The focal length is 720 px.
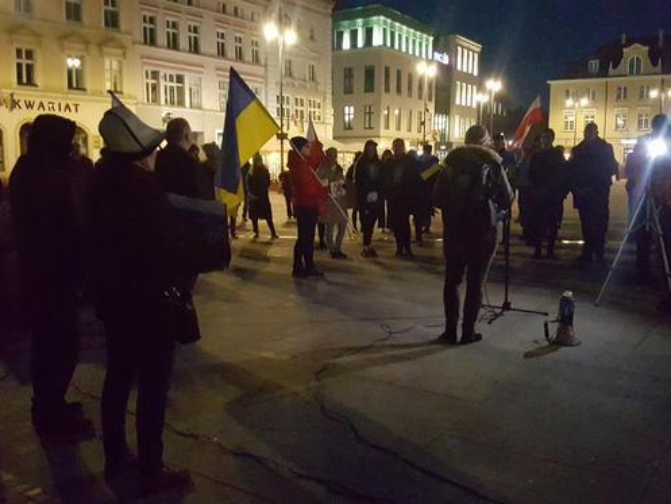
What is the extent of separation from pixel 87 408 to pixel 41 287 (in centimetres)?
106

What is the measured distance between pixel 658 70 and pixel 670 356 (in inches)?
3097

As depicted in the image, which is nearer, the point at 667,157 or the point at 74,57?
the point at 667,157

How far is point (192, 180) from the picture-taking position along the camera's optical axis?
236 inches

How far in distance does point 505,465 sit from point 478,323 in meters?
3.49

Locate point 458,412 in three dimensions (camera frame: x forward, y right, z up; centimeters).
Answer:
(496, 85, -111)

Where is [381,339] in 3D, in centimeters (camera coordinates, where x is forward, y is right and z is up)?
(695, 44, -85)

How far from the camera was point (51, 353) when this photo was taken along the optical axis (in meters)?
4.77

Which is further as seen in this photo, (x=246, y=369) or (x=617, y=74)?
(x=617, y=74)

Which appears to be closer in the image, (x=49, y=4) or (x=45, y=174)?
(x=45, y=174)

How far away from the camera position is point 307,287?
9759mm

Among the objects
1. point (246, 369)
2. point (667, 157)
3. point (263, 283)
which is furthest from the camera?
point (263, 283)

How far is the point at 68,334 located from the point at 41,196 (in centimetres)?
92

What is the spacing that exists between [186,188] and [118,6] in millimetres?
39670

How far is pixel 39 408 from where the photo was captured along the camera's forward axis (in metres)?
4.76

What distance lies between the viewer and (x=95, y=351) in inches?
264

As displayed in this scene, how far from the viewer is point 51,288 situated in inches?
187

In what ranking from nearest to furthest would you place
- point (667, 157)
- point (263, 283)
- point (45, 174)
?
point (45, 174), point (667, 157), point (263, 283)

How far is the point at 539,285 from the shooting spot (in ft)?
31.9

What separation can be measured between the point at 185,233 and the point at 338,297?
18.0ft

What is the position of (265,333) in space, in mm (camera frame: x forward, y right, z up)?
(7303, -706, -815)

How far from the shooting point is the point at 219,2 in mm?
47538

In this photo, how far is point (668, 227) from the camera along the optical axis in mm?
8260
